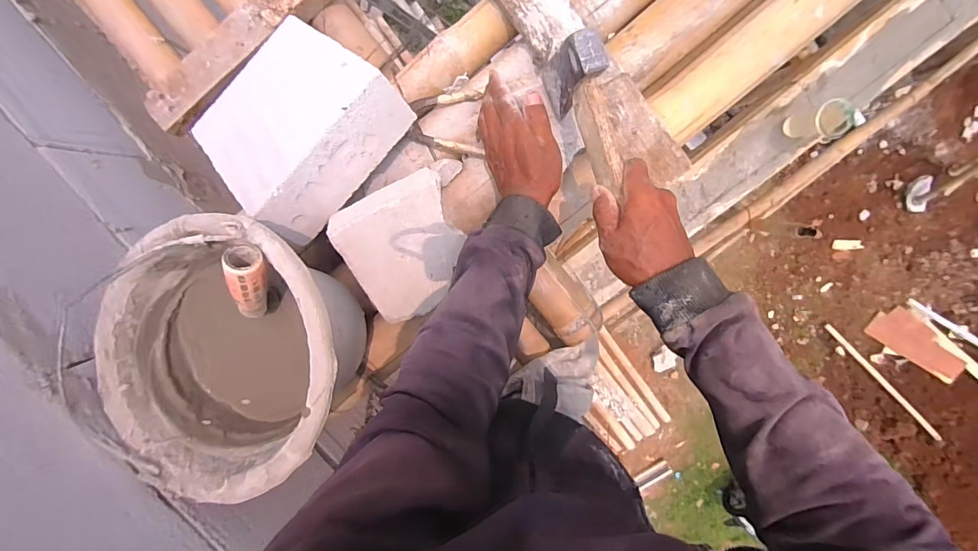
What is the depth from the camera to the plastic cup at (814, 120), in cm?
113.7
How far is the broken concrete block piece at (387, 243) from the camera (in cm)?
47.7
